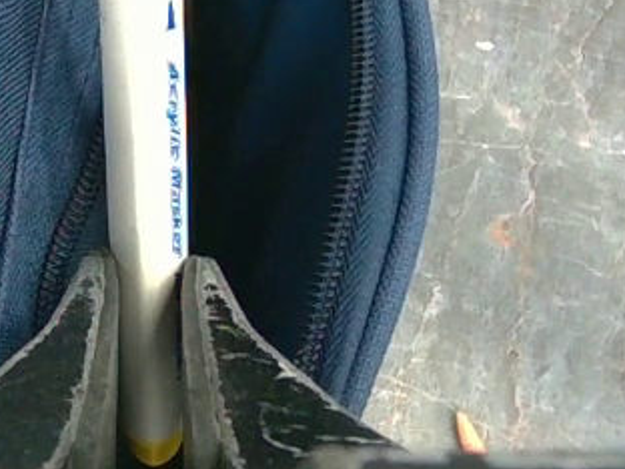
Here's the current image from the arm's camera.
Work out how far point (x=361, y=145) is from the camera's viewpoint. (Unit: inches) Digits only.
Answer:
5.4
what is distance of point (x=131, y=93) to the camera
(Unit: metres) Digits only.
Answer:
0.124
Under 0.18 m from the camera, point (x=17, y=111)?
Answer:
Yes
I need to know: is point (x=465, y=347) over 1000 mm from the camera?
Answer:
No
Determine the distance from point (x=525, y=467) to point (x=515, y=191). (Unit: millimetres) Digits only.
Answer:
506
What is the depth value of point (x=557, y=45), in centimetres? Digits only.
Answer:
57.0
